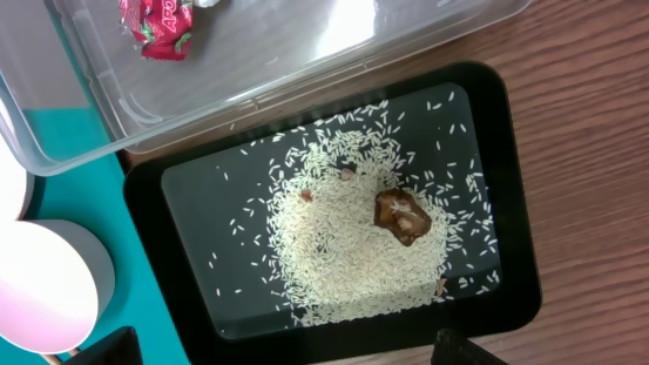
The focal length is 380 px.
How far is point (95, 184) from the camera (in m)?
0.33
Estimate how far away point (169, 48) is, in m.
0.25
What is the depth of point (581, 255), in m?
0.28
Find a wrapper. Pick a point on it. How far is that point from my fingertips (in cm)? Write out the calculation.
Where the fingertips would meet: at (283, 349), depth ≈ 9.5 cm
Wrapper: at (157, 27), depth ≈ 24.0 cm
Forward = object depth − fingertip depth = 24.0 − 9.5 = 14.5 cm
Right of the fingertips ≈ -8.0 cm
Down from the fingertips ≈ -15.1 cm
Distance = √(forward² + right² + down²) = √(14.5² + (-8.0)² + (-15.1)²) = 22.4 cm
